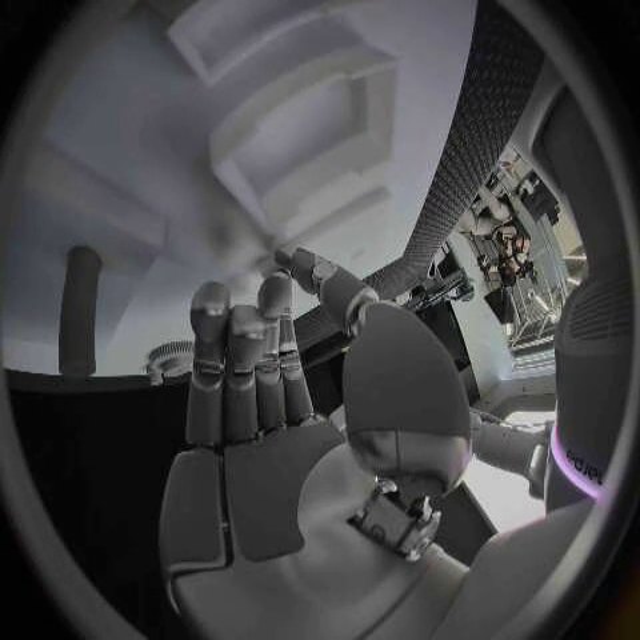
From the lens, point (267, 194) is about 8.0 centimetres away.
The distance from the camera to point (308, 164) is 7.6 centimetres.
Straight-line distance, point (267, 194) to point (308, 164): 2.3 centimetres.
